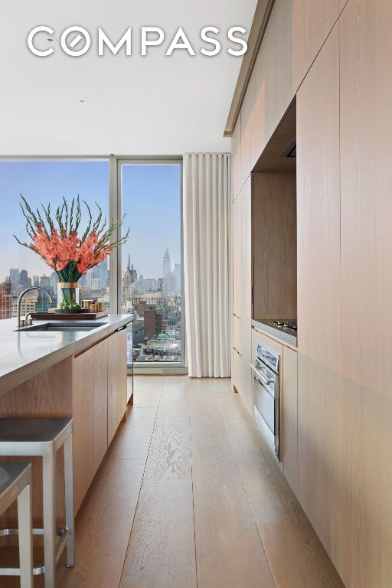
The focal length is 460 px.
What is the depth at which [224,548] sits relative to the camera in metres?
1.78

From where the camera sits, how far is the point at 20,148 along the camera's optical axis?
5.09 m

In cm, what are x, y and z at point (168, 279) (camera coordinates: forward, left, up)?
(549, 32, 17)

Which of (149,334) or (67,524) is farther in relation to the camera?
(149,334)

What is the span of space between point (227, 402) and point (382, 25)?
3.40 meters

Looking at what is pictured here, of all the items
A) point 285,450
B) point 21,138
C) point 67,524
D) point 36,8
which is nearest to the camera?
point 67,524

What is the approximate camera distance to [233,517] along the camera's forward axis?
2.02 meters

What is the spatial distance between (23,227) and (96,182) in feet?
3.29

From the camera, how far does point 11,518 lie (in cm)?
177

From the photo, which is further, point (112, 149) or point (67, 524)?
point (112, 149)

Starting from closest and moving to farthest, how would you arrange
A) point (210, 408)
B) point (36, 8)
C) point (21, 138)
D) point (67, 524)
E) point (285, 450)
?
point (67, 524)
point (285, 450)
point (36, 8)
point (210, 408)
point (21, 138)

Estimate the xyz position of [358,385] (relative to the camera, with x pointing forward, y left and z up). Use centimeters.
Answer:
(129, -46, -26)

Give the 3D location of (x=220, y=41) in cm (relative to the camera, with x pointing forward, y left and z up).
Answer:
(303, -16, 166)

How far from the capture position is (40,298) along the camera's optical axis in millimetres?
5379

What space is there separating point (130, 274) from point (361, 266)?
14.3 ft

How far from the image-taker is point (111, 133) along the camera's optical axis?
182 inches

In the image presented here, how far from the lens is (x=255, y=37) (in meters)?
2.84

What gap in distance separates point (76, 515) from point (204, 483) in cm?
67

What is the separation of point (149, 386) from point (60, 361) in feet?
10.5

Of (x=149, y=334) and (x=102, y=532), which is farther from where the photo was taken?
(x=149, y=334)

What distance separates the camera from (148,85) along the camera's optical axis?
360 centimetres

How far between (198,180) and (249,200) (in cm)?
201

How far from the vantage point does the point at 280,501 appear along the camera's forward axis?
2.20m
